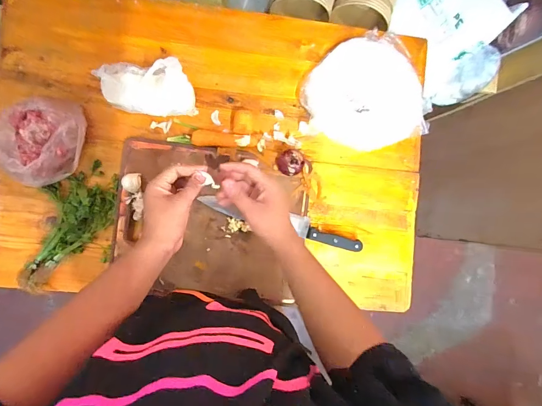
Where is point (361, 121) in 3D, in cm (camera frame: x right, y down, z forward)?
(18.4, -16.7, 67.6)

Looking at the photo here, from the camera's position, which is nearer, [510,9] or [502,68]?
[510,9]

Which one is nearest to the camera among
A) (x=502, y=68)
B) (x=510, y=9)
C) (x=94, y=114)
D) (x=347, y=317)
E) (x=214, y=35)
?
(x=347, y=317)

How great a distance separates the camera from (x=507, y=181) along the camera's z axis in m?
1.18

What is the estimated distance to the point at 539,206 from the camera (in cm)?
105.8

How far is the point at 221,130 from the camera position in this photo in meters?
0.64

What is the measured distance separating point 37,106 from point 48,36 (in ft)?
0.56

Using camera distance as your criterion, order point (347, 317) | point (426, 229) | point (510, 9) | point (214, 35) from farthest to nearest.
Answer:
point (426, 229), point (510, 9), point (214, 35), point (347, 317)

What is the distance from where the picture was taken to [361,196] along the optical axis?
70.0cm

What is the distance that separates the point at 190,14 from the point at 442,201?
4.159ft

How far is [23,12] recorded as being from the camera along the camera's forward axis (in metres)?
0.58

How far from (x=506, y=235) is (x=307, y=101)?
967 mm

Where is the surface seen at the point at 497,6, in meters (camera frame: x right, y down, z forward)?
(0.532, -0.466, 0.805)

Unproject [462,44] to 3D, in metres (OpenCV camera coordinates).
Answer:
(0.495, -0.412, 0.879)

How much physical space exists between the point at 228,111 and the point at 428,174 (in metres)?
1.16

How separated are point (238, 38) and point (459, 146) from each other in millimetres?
1086

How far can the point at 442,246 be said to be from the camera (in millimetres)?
1575

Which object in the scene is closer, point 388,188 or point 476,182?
point 388,188

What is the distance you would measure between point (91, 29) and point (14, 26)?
137 mm

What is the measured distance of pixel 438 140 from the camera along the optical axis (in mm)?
1447

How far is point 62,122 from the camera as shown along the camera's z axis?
1.816ft

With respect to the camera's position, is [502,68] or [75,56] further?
[502,68]

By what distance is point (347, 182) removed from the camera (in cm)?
69.2
